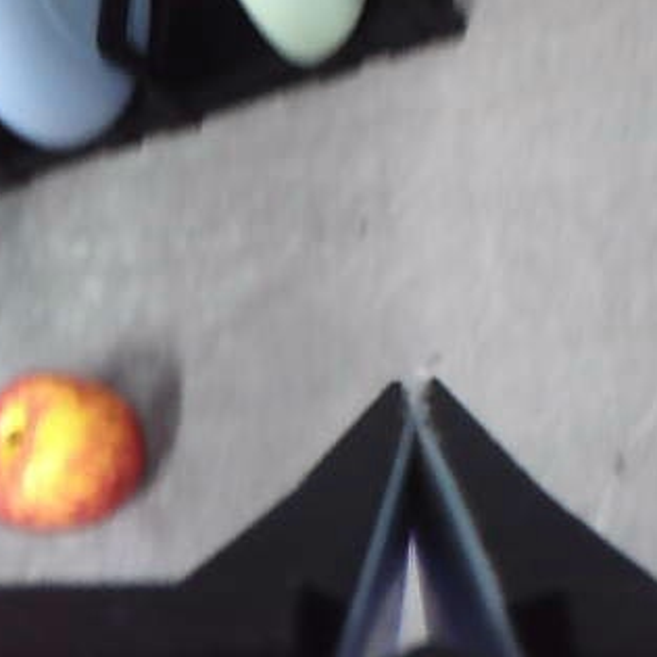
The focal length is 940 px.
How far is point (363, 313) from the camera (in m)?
0.425
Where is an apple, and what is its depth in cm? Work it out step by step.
Position in the image: (57, 455)
Edges: (56, 374), (56, 528)
Size in the image = 528 - 374 = 154 px
Physical size: about 6.9 cm
Depth = focal length * physical size / size in the image = 940 * 6.9 / 154 = 42.1 cm
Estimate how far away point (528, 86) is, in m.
0.417
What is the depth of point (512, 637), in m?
0.072
